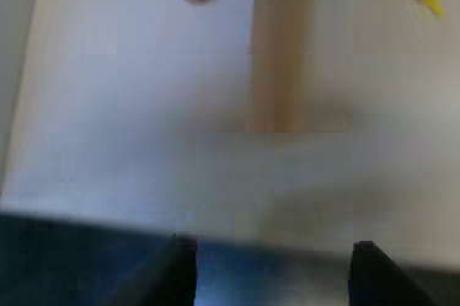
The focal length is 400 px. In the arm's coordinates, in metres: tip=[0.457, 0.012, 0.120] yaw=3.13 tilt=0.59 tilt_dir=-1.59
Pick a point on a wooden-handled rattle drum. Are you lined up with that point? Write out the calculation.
Wooden-handled rattle drum: pixel (278, 32)
Going straight down, the gripper lands at: (273, 246)
Offset right in the image ≈ -0.001 m
Offset up in the image ≈ 0.061 m
Image right, in the arm's axes = (cos(yaw), sin(yaw)) = (cos(3.13), sin(3.13)) = (-1.000, 0.012)
Image up, in the arm's axes = (-sin(yaw), cos(yaw)) = (-0.012, -1.000)
Move = offset right * image right + offset up * image up = -0.001 * (-1.000, 0.012) + 0.061 * (-0.012, -1.000) = (0.000, -0.061) m
New position = tip + move = (0.457, 0.012) + (0.000, -0.061) = (0.457, -0.049) m
Distance to move = sqrt(0.000^2 + (-0.061)^2) = 0.061 m
Lined up (within 0.02 m)? 0.061 >= 0.02, so no
